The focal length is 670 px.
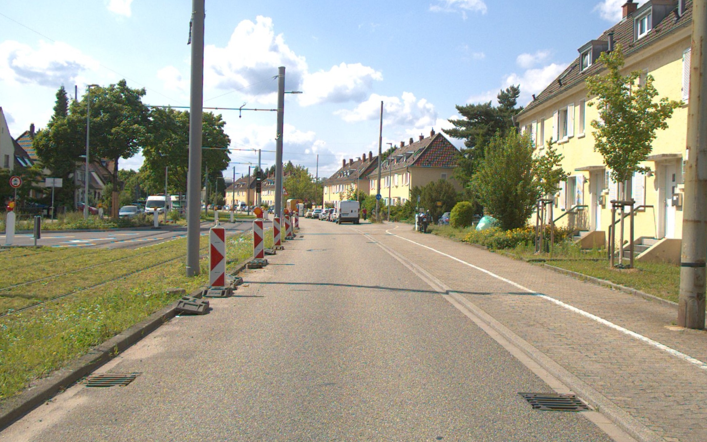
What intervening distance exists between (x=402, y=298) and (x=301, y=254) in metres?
11.0

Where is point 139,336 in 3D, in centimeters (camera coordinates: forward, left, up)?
(798, 254, -130)

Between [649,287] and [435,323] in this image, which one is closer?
[435,323]

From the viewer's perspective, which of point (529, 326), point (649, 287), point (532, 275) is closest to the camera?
point (529, 326)

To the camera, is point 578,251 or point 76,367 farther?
point 578,251

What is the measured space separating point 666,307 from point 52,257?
17.0m

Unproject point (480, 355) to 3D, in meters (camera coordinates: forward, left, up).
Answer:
(7.10, -1.36, -1.37)

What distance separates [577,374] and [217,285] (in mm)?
7546

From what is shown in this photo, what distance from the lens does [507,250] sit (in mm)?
22402

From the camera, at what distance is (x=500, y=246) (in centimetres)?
2553

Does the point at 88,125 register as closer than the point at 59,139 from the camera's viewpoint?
Yes

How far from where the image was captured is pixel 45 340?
300 inches

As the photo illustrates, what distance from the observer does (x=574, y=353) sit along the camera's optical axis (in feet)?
23.6

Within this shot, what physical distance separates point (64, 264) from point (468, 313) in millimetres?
12707

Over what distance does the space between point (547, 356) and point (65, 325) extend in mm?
5576

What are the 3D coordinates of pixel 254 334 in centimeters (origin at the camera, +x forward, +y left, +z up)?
(813, 120, -131)

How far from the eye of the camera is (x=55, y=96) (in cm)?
6179

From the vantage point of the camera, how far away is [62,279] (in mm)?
14928

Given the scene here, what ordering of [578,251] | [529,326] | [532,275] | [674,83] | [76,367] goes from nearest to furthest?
[76,367] < [529,326] < [532,275] < [674,83] < [578,251]

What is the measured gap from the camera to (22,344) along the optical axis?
7132 mm

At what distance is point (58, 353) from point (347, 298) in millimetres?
5352

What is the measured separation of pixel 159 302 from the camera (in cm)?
1007

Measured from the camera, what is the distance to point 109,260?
1969 centimetres
